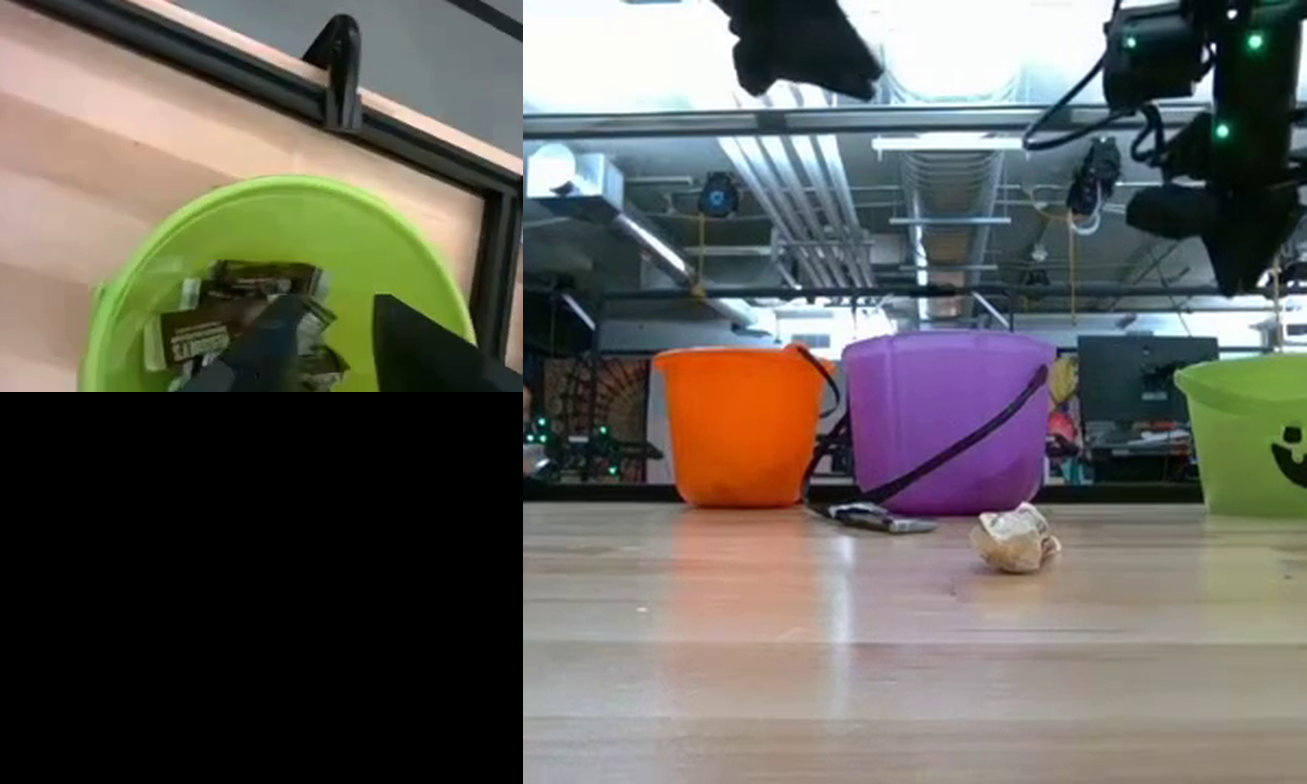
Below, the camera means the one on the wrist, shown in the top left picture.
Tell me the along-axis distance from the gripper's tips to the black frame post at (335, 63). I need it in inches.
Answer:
9.1
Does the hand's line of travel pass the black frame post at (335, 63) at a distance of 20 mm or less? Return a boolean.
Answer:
false
